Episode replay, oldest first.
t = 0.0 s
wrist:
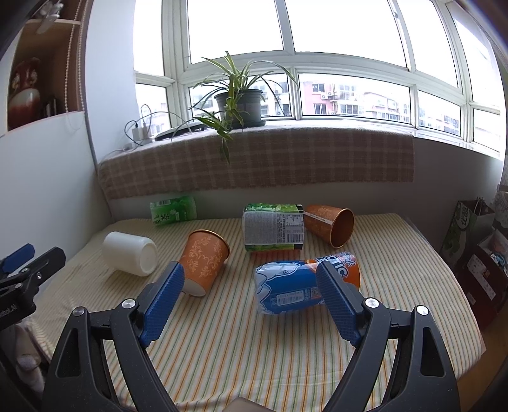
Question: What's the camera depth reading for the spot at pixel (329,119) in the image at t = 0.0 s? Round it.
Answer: Maybe 41 in.

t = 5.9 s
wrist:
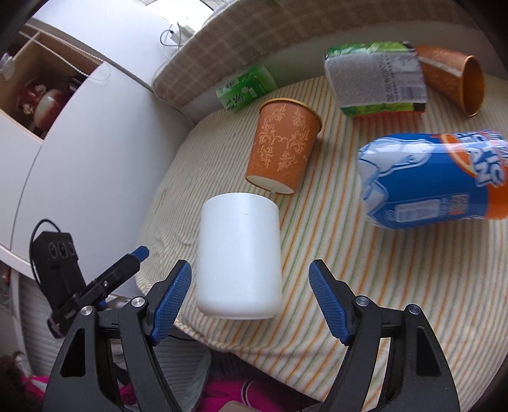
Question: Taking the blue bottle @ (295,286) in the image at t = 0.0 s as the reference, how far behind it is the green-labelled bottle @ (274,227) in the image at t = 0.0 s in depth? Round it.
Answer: About 4 in further away.

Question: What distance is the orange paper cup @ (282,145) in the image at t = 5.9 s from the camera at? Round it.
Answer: The orange paper cup @ (282,145) in the image at t = 5.9 s sits about 7 in away.

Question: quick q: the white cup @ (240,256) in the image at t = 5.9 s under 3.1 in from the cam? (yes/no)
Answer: No

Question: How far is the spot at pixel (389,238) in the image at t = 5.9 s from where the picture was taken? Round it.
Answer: Somewhere near 5 in.

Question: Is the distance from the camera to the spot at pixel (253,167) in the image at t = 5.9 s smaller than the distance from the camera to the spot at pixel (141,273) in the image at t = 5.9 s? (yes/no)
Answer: Yes

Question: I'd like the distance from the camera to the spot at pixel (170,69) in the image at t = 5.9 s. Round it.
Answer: Roughly 15 in.

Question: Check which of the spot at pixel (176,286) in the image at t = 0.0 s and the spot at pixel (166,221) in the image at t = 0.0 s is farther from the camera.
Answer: The farther one is the spot at pixel (166,221) in the image at t = 0.0 s.

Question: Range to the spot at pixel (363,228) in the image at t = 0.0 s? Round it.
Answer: 14 in or so.

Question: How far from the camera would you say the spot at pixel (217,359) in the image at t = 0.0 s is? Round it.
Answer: I'd say 7 in.

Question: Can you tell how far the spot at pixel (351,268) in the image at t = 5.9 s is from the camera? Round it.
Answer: Depth: 5 in.

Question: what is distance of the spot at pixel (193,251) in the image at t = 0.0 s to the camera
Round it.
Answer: The camera is 10 in from the spot at pixel (193,251) in the image at t = 0.0 s.

